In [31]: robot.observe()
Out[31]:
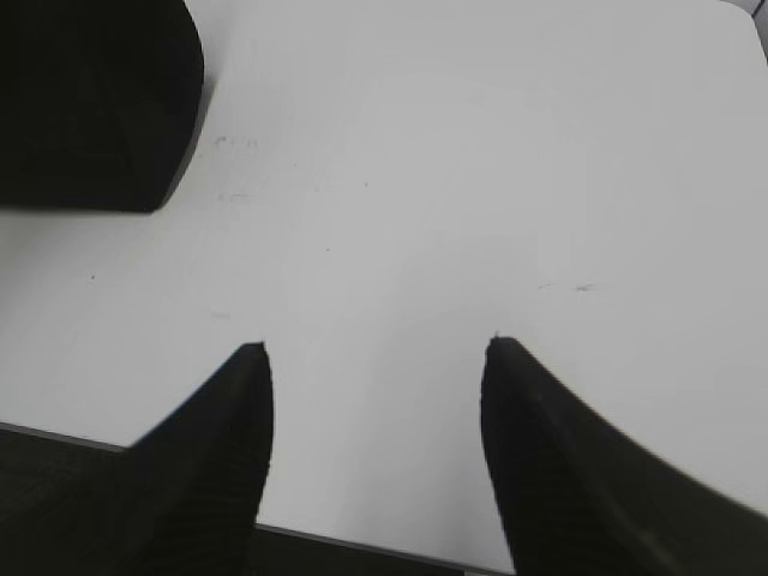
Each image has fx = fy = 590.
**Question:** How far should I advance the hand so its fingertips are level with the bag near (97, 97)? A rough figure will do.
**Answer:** 22 centimeters

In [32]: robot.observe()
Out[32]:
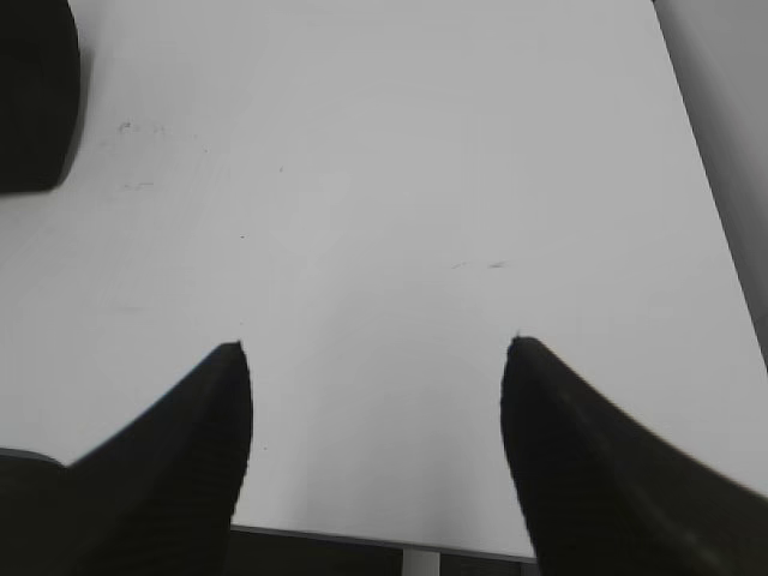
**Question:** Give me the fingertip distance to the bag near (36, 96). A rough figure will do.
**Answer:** 31 centimeters

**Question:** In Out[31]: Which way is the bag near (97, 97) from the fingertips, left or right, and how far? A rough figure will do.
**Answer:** Left 14 centimeters

